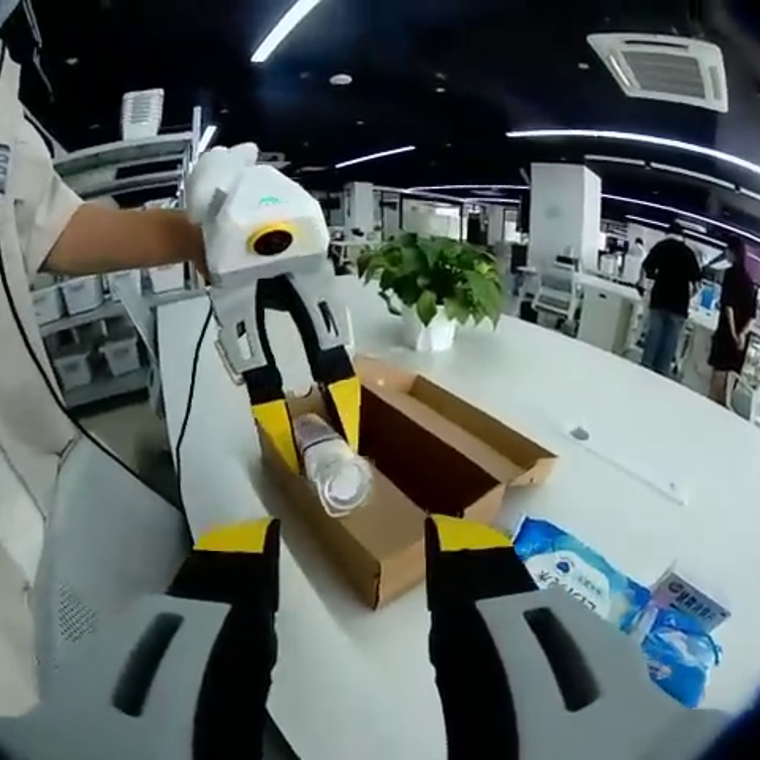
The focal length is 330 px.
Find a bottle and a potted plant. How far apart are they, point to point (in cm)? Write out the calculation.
Bottle: at (338, 474), depth: about 15.8 cm
Potted plant: at (447, 284), depth: about 72.4 cm
Difference in the image plane: about 34.3 cm
Depth difference = 72.4 - 15.8 = 56.6 cm
Total distance = sqrt(difference in the image plane^2 + depth difference^2) = sqrt(34.3^2 + 56.6^2) = 66.2 cm
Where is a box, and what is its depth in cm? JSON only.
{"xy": [442, 458], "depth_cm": 35.6}
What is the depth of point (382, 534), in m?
0.341
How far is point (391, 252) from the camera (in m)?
0.759
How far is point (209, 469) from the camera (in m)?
0.437
